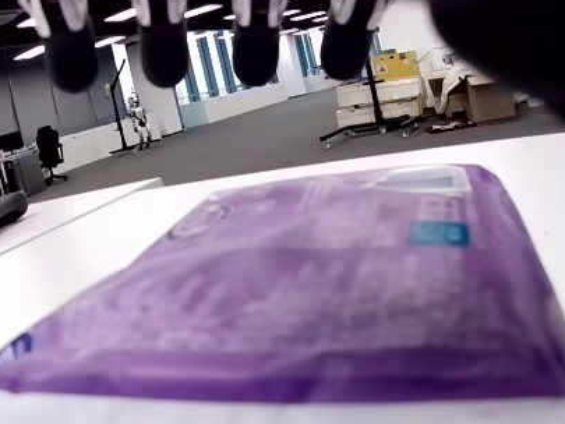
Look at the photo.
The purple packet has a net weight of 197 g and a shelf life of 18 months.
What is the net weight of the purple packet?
197 g
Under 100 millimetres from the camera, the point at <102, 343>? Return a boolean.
True
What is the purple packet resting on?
The purple packet is resting on a white surface.
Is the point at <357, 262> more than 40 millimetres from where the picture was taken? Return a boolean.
True
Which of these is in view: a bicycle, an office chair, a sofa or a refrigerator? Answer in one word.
Chair
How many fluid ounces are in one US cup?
8 fluid ounces
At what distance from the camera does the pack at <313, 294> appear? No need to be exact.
I'd estimate 77 millimetres.
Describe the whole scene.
A shiny purple packet lies on a white surface close to the camera, with dark gripper fingers hanging down at the top of the view. Behind it is a large room with a grey floor, tall windows and ceiling lights. A black office chair stands on the left, and boxes are stacked further back on the right.
